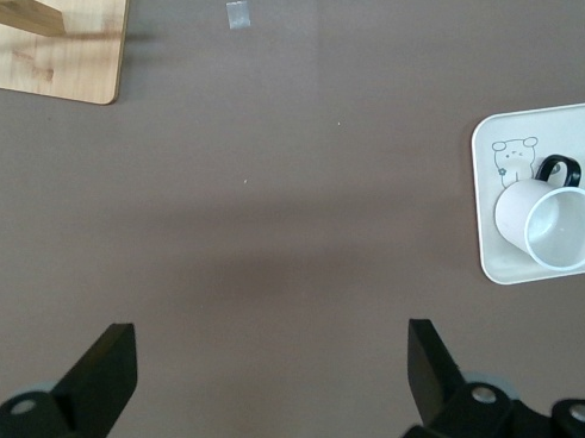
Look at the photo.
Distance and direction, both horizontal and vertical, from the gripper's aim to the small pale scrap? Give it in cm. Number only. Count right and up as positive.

(-6.7, +19.9)

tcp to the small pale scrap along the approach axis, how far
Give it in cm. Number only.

38.7

